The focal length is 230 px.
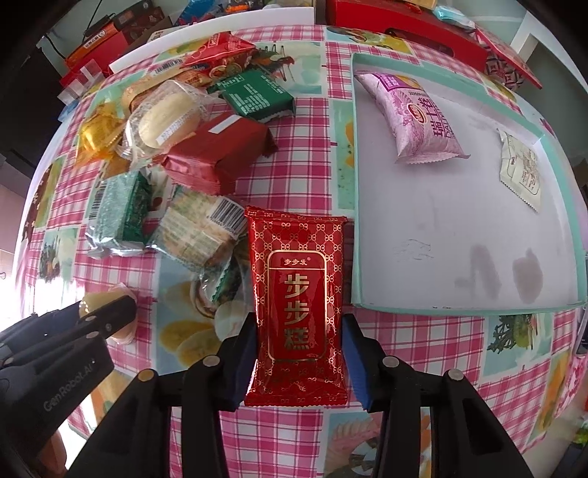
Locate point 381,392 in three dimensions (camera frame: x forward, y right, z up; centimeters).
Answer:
(6.3, 2.8, -4.5)

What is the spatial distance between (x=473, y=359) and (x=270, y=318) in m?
0.148

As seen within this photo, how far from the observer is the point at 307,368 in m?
0.106

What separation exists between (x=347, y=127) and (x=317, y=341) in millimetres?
155

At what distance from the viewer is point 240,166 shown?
0.123 meters

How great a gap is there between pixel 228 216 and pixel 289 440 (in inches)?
5.69

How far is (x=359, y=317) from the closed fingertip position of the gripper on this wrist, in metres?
0.035

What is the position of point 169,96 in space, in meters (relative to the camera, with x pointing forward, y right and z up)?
(0.117, -0.098, 0.124)

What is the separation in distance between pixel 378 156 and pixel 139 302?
0.665ft

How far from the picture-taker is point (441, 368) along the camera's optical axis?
0.116 m

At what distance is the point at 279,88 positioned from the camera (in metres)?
0.136

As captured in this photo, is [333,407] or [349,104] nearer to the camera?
[333,407]

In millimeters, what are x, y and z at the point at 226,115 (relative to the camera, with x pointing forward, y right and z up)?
(130, -50, 101)

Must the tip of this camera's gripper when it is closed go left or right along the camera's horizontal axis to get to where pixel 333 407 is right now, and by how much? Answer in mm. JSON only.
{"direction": "right", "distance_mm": 21}

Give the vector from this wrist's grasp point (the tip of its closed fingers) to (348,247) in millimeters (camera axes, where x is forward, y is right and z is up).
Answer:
(4, 29, 44)

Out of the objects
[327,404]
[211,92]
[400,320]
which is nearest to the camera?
[327,404]

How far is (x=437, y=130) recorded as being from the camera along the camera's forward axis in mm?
111

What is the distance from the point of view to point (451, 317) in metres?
0.123

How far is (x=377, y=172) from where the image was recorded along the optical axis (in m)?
0.141

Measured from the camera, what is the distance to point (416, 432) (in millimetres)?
42

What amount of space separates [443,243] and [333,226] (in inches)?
3.14

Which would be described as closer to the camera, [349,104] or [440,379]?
[440,379]

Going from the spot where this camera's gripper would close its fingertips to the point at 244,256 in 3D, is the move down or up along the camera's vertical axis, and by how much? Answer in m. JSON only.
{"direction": "up", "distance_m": 0.038}

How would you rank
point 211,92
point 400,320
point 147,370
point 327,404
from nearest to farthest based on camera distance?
1. point 147,370
2. point 327,404
3. point 400,320
4. point 211,92

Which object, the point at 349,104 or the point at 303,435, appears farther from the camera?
the point at 349,104

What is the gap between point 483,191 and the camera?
135mm

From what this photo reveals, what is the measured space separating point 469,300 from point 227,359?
0.152 m
